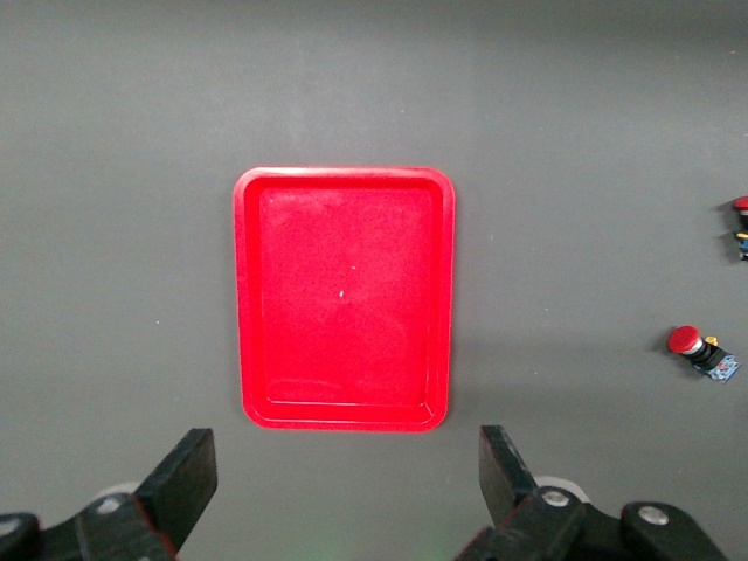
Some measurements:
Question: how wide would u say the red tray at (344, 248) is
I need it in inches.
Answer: The breadth of the red tray at (344, 248) is about 10.5 in.

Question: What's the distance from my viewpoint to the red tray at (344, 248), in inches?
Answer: Along the camera's viewing axis, the red tray at (344, 248) is 22.5 in out.

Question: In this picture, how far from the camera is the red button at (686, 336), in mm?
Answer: The distance between the lens and the red button at (686, 336) is 558 mm.

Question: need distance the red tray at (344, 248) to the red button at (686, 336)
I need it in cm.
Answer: Taking depth into account, the red tray at (344, 248) and the red button at (686, 336) are 44.0 cm apart.

